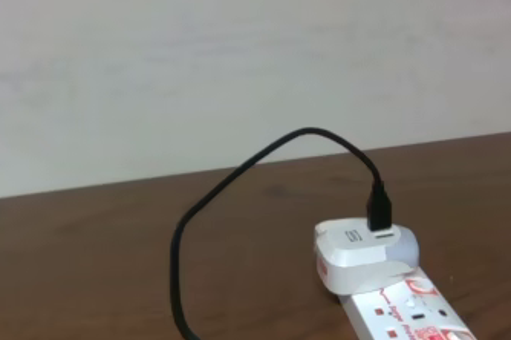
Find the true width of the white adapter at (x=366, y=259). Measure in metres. around 0.07 metres
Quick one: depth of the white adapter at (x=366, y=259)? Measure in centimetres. around 33 centimetres
